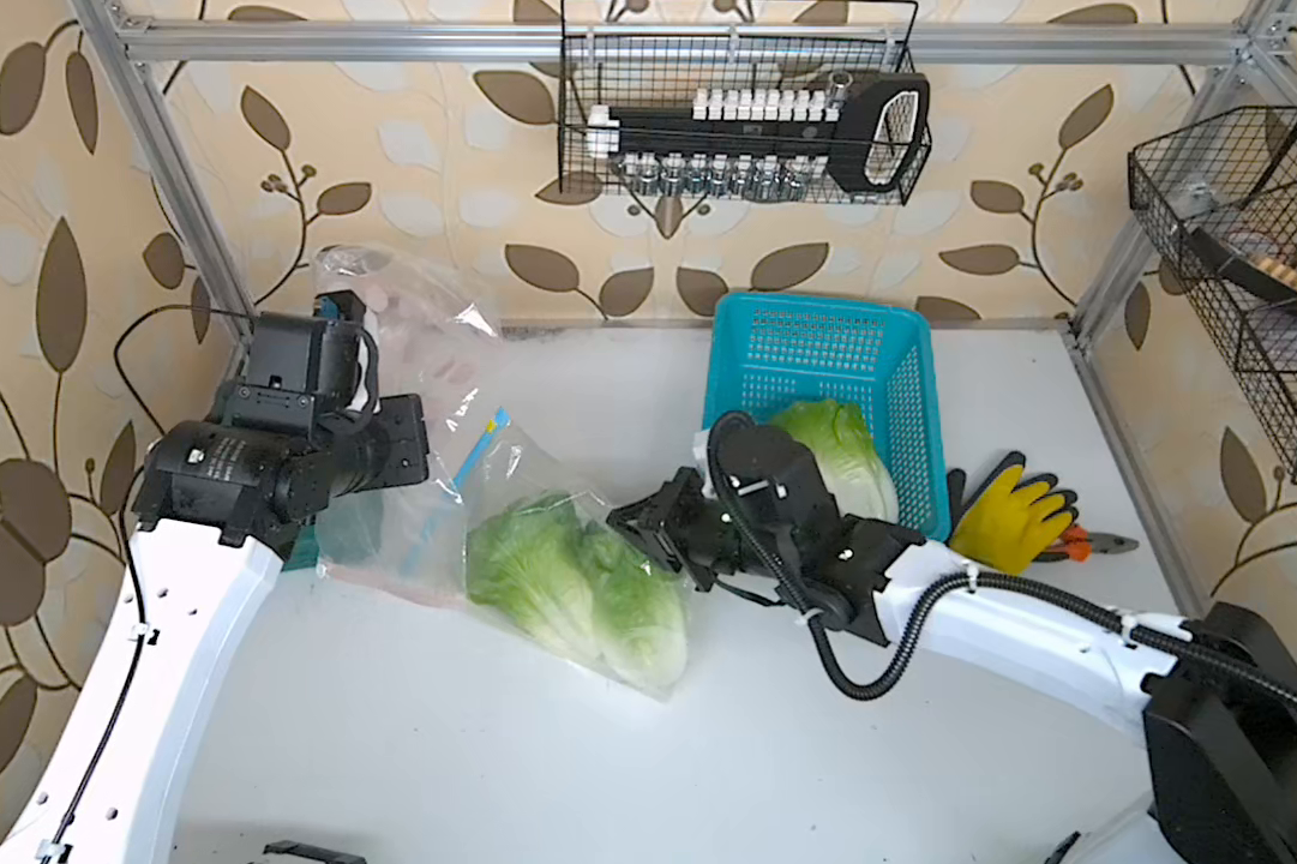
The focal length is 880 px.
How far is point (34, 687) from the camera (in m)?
0.845
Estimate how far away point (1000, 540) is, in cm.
96.8
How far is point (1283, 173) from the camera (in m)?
0.859
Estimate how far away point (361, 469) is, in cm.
59.3
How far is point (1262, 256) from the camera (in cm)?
76.2
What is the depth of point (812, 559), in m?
0.657
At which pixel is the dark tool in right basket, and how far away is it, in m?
(1294, 289), 0.756 m
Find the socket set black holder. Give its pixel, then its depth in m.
(871, 132), 0.853 m
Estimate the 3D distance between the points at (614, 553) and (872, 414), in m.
0.466
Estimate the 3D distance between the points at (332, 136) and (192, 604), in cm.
75.7
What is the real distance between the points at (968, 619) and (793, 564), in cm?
13.2
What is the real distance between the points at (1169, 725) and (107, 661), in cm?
52.0
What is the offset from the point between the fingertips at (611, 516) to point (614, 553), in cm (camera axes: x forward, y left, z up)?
0.7, -0.3, -3.6
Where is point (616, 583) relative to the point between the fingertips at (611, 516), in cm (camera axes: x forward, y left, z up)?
-0.1, -0.4, -6.2
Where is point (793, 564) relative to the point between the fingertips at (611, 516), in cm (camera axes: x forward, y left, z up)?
-17.4, -13.3, -1.5
